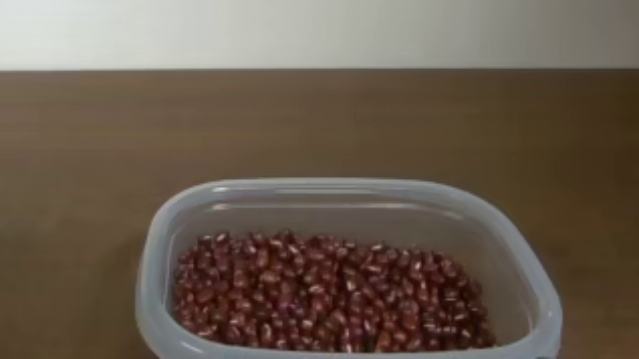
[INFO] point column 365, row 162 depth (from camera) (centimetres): 48.9
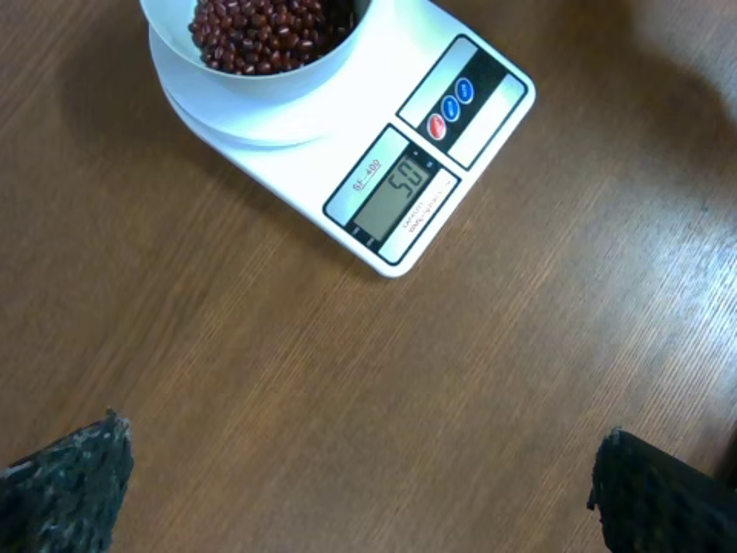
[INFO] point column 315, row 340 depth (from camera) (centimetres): 30.3
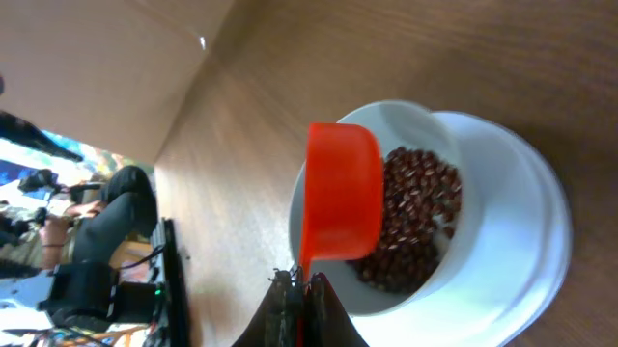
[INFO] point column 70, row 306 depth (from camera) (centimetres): 40.5
